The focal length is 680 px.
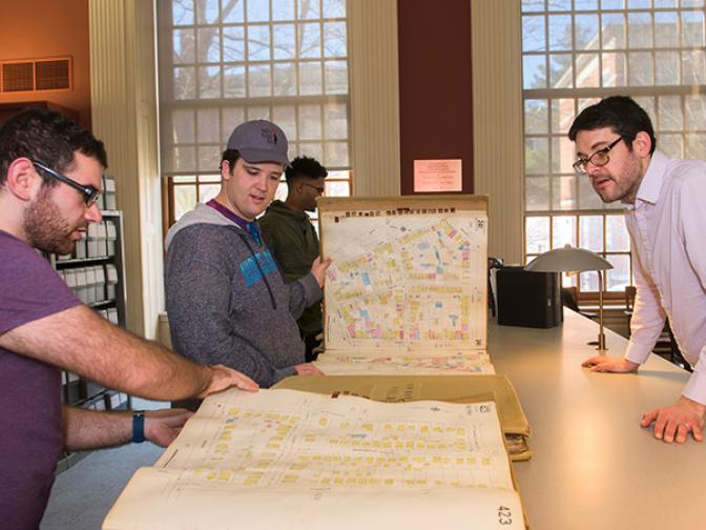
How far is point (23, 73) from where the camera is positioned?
660 cm

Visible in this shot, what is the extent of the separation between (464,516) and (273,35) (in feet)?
20.3

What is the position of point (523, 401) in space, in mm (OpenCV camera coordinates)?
(436, 347, 1720)

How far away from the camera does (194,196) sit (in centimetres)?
661

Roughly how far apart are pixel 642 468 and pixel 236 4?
243 inches

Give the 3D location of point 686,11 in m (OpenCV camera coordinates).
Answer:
(3.06, -2.33, 6.12)

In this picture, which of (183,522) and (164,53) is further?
(164,53)

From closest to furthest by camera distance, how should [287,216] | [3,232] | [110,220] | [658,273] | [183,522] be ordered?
[183,522], [3,232], [658,273], [287,216], [110,220]

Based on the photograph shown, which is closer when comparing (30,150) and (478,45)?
(30,150)

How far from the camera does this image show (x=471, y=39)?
614 cm

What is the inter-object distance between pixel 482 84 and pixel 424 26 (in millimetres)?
751

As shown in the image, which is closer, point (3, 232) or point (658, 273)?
point (3, 232)

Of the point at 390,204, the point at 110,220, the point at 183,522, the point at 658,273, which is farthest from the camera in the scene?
the point at 110,220

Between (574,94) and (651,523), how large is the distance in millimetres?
5788

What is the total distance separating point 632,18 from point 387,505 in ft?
21.1

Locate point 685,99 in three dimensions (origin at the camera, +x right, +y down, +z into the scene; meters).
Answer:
(3.06, -1.53, 6.14)

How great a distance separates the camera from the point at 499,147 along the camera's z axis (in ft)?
20.1

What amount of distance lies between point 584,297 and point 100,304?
4233mm

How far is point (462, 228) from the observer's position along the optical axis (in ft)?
6.95

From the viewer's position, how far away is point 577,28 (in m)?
6.18

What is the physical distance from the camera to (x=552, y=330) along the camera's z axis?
299 cm

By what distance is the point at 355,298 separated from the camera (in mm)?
2168

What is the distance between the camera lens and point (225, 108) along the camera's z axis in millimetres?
6466
